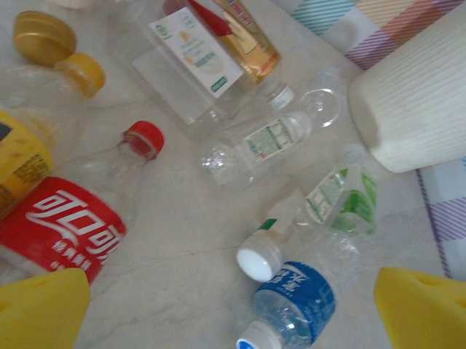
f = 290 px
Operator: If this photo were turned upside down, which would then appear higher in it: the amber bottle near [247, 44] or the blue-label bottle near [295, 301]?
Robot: The blue-label bottle
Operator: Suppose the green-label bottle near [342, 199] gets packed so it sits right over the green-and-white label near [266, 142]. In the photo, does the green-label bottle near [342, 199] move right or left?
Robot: Left
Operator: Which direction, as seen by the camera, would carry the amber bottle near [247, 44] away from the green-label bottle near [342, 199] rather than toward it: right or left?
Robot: Left
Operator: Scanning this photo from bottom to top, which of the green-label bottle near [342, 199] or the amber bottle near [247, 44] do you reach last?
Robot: The amber bottle
